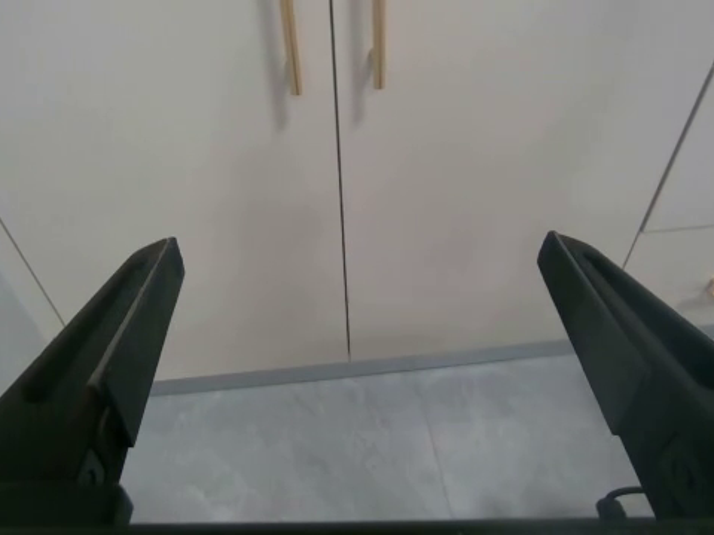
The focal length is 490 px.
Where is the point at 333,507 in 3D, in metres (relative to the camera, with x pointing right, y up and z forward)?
(-0.035, -0.352, 0.695)

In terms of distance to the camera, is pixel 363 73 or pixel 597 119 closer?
pixel 363 73

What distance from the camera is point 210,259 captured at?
590mm

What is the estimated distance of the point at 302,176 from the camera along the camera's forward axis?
0.54 metres

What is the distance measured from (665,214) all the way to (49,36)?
73.4 cm

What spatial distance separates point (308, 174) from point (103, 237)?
0.25 metres

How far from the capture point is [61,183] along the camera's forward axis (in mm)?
489

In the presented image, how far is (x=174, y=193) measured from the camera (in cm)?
52.3

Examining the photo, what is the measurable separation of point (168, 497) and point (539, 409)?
2.004 ft

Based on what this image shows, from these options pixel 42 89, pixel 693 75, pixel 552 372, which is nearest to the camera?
pixel 42 89

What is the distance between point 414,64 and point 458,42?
46 mm

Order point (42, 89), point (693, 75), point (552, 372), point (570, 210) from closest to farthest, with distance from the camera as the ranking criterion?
point (42, 89) → point (693, 75) → point (570, 210) → point (552, 372)

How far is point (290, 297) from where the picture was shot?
65.5cm

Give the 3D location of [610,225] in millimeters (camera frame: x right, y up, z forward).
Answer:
(335, 56, 659)

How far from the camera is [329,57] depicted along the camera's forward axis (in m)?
0.46

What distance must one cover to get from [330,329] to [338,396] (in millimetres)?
183

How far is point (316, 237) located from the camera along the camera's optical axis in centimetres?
59.7

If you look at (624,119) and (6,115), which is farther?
(624,119)

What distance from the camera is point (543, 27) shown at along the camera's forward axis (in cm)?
47.6

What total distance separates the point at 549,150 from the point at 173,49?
1.372ft

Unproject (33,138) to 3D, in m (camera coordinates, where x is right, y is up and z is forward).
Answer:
(-0.321, 0.128, 0.454)

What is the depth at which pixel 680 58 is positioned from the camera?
0.52 meters
